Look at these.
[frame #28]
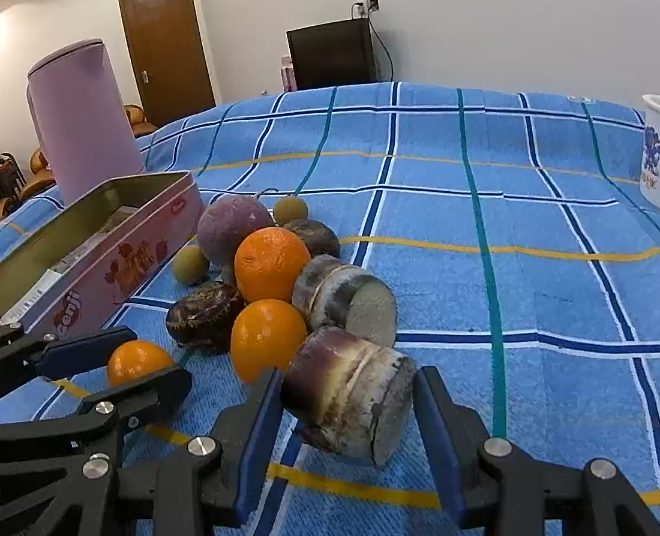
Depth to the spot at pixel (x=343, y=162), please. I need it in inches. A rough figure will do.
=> The spot at pixel (x=343, y=162) sits about 14 inches away.
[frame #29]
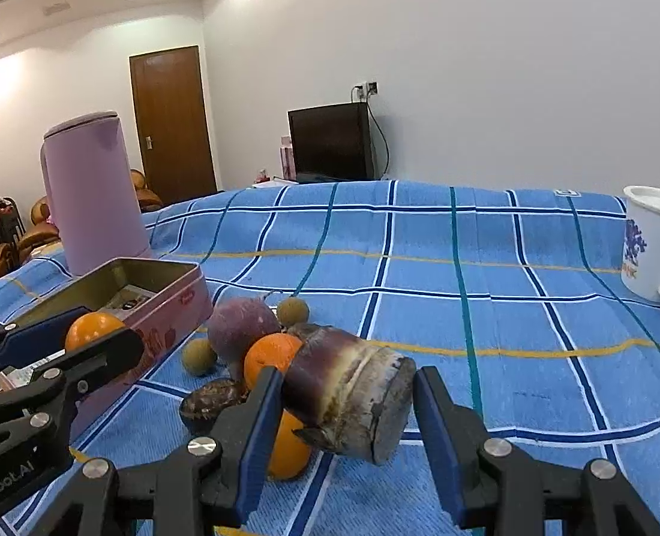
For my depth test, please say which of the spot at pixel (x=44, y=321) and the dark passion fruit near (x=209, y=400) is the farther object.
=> The dark passion fruit near (x=209, y=400), I'd say.
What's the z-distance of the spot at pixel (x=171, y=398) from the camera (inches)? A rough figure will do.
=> Roughly 9 inches from the viewpoint.
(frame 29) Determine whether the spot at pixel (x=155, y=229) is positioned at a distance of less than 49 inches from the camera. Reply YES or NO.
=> YES
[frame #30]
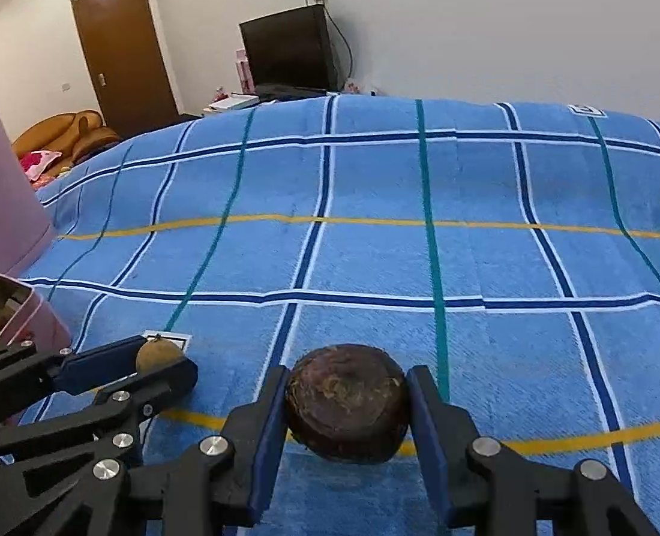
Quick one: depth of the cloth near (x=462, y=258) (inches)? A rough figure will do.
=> Close to 8 inches.
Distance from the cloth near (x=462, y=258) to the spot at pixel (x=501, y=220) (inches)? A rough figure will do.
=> 2 inches or so.
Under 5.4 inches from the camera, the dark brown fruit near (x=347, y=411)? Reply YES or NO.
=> YES
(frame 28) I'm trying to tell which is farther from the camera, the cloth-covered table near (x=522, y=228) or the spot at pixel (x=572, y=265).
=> That's the cloth-covered table near (x=522, y=228).
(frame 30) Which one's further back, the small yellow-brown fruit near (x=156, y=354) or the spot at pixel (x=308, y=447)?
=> The small yellow-brown fruit near (x=156, y=354), by depth.
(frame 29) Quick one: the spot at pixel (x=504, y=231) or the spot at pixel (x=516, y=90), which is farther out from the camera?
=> The spot at pixel (x=516, y=90), by depth.
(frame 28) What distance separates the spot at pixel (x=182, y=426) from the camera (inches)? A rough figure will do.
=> Depth: 6 inches.
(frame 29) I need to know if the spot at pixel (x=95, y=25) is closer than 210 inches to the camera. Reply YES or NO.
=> YES
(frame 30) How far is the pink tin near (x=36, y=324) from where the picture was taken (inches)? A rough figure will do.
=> About 7 inches.
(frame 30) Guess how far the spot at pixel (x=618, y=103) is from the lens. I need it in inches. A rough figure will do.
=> It's about 31 inches away.
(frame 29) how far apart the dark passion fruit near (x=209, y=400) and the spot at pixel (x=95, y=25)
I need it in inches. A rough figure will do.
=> approx 195 inches
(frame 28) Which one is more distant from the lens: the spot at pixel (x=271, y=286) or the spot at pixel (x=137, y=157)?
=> The spot at pixel (x=137, y=157) lies farther out.
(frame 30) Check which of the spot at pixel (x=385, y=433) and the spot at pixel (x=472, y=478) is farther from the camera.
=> Farther: the spot at pixel (x=385, y=433)
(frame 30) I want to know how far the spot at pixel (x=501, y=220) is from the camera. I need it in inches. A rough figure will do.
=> Close to 9 inches.
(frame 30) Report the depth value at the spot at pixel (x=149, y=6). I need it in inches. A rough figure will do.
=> Roughly 120 inches from the viewpoint.
